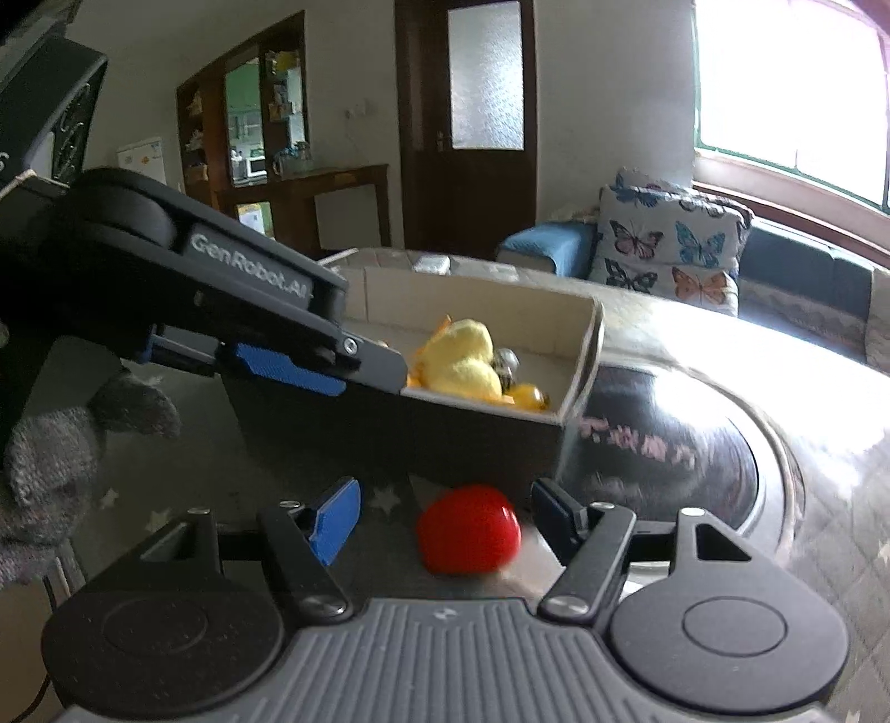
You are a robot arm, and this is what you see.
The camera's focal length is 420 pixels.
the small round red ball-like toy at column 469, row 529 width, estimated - 55 mm
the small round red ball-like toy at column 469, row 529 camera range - 205 mm
